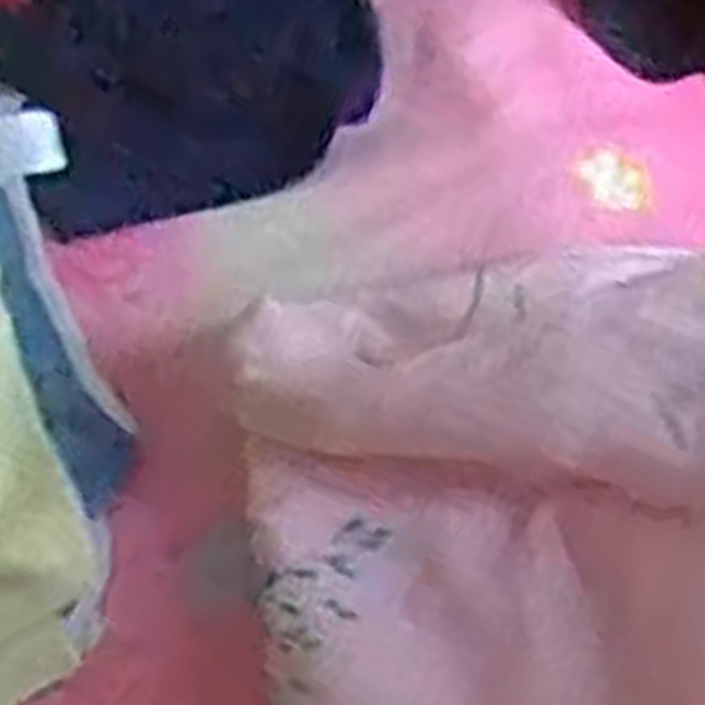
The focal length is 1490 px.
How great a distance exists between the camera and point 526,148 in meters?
0.613

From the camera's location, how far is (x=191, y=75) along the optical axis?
2.029 feet

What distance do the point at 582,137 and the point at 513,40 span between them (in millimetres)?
51

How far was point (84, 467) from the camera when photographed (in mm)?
578

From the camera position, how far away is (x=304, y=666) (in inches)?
20.16

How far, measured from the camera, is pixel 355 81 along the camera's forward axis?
2.042 ft

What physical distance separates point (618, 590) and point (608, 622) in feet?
0.038

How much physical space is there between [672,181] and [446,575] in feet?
0.666

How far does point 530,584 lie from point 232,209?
20.3cm

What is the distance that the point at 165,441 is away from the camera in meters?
0.584

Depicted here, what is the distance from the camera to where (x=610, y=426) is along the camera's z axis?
47.7cm

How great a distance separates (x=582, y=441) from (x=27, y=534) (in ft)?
0.702

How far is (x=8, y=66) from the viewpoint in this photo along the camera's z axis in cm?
62.8

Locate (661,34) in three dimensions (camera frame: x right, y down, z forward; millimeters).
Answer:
(132, -135, 647)

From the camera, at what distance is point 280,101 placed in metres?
0.617

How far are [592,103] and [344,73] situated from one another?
0.103 metres

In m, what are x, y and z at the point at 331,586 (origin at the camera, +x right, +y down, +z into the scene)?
(-0.008, 0.082, 0.520)

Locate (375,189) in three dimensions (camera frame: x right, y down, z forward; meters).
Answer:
(0.010, -0.065, 0.611)
